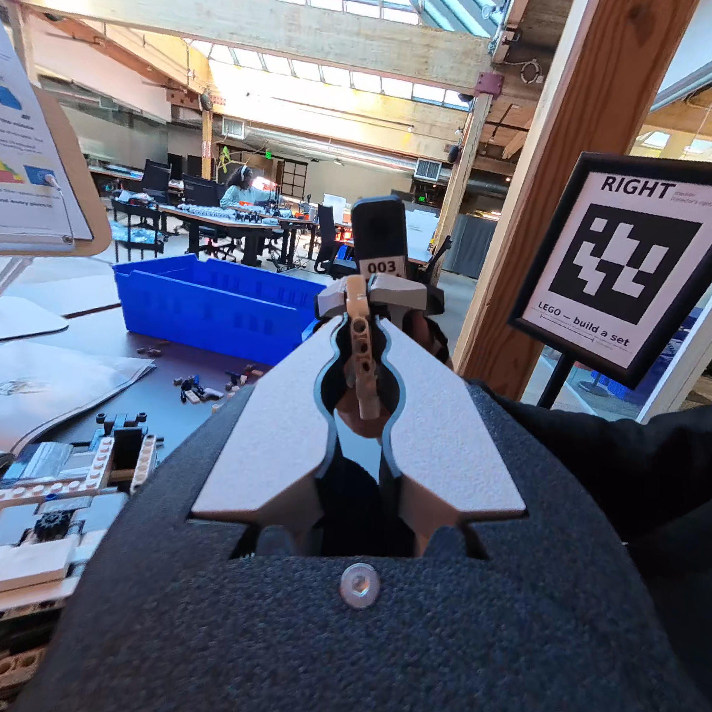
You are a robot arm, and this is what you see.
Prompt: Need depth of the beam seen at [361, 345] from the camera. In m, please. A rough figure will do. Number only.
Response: 0.13

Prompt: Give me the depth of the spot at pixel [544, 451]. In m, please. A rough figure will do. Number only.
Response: 0.08

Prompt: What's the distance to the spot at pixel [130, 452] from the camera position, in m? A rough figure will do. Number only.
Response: 0.24

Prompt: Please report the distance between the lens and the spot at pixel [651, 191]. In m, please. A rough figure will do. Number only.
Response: 0.47

